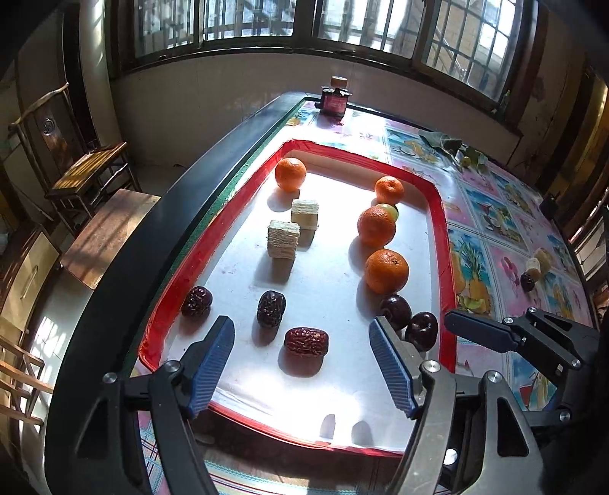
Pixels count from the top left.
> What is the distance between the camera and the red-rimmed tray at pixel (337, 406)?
134 millimetres.
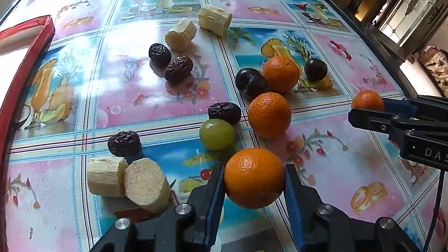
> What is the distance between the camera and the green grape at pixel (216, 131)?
149 millimetres.
